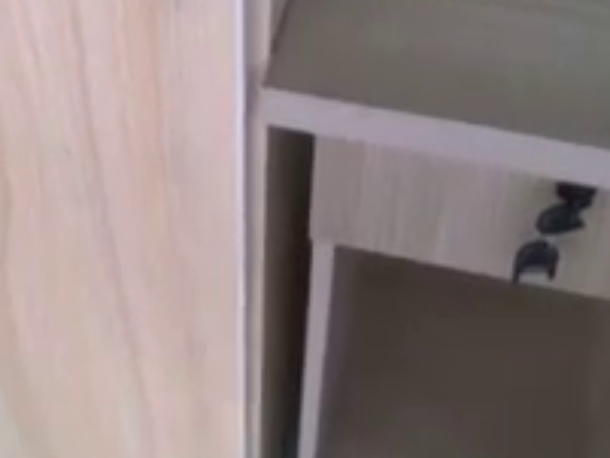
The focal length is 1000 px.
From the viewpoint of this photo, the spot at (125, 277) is 71.2 cm away.
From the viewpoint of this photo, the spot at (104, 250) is 69.3 cm away.
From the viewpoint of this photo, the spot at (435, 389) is 105.5 cm away.
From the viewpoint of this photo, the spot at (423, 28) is 55.9 cm away.
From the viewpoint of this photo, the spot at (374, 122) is 53.1 cm away.
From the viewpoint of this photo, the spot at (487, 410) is 104.6 cm away.
